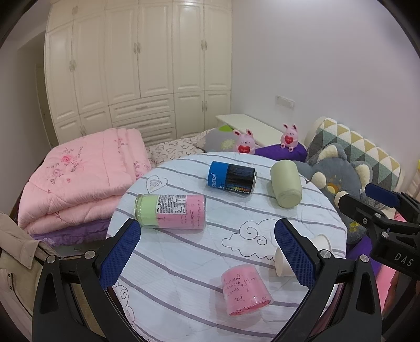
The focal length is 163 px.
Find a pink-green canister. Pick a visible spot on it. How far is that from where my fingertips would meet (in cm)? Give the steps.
Where the fingertips would meet: pixel (205, 215), depth ≈ 13.1 cm
Pink-green canister: pixel (171, 212), depth ≈ 27.3 cm
Ahead = object depth − fingertip depth = 27.3 − 13.1 = 14.2 cm
Right of the fingertips ≈ -6.1 cm
Down from the fingertips ≈ 3.3 cm
Straight-line distance = √(ahead² + right² + down²) = √(14.2² + (-6.1)² + 3.3²) = 15.8 cm
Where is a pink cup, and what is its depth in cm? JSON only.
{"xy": [244, 289], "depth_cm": 15.7}
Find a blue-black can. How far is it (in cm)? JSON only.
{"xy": [232, 177], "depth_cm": 36.6}
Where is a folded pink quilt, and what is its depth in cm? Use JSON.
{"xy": [79, 176], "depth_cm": 68.4}
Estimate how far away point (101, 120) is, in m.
1.526
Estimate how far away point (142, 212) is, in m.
0.273
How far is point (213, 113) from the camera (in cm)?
209.7
